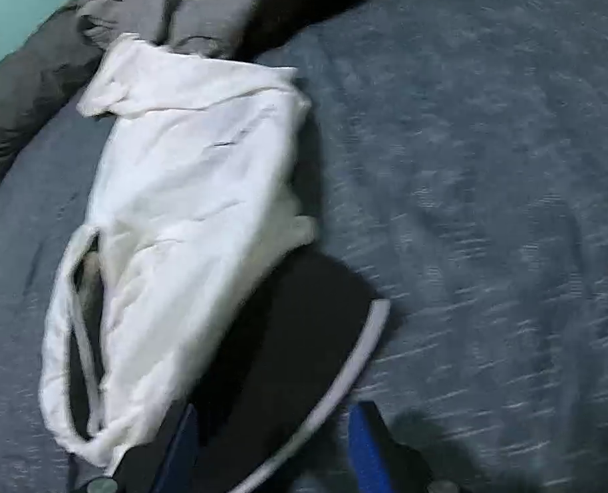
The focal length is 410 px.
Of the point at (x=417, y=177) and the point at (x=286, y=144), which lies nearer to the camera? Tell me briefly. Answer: The point at (x=417, y=177) is nearer the lens.
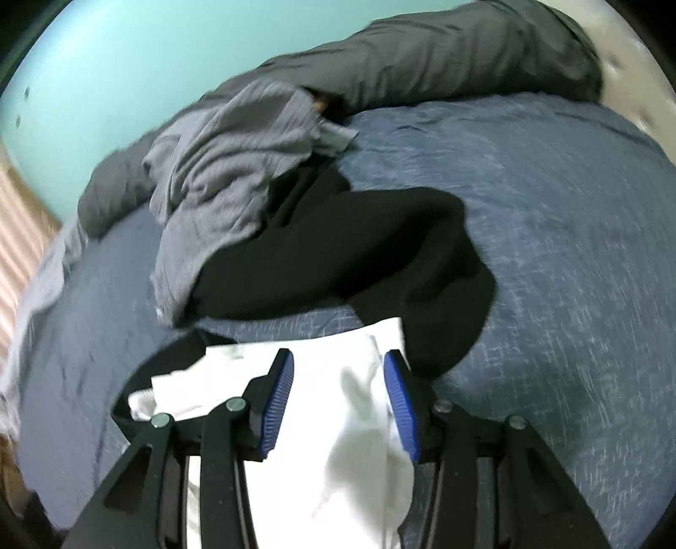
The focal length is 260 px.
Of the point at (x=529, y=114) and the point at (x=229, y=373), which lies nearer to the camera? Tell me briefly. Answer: The point at (x=229, y=373) is nearer the lens.
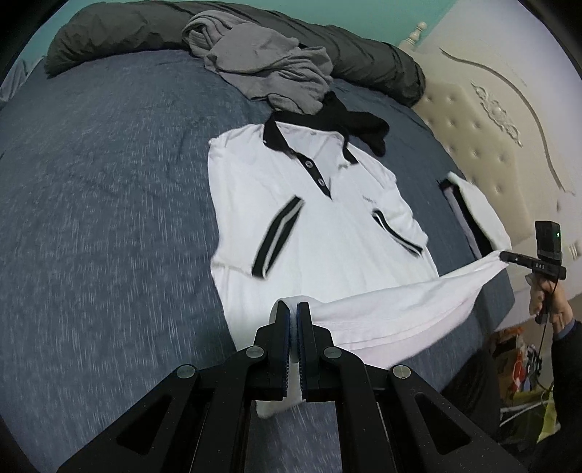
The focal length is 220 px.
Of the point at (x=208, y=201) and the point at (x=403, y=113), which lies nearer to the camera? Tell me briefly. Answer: The point at (x=208, y=201) is nearer the lens.
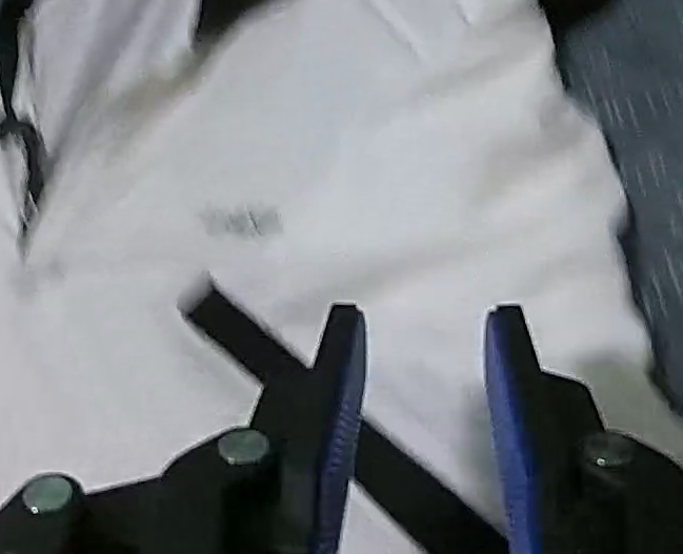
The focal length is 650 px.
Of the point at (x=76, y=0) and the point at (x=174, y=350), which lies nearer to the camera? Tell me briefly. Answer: The point at (x=174, y=350) is nearer the lens.
